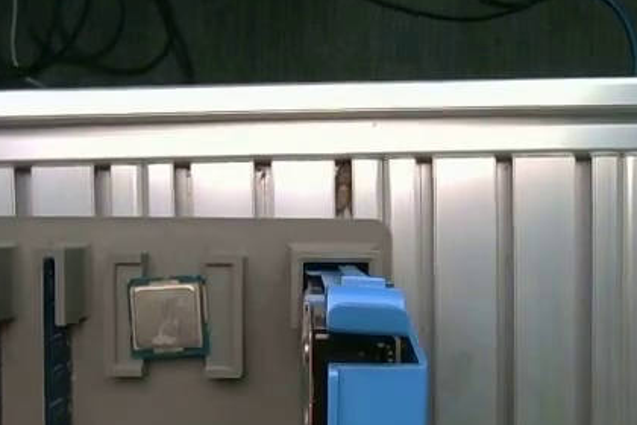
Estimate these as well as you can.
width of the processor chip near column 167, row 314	34 millimetres
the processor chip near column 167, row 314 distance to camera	279 millimetres
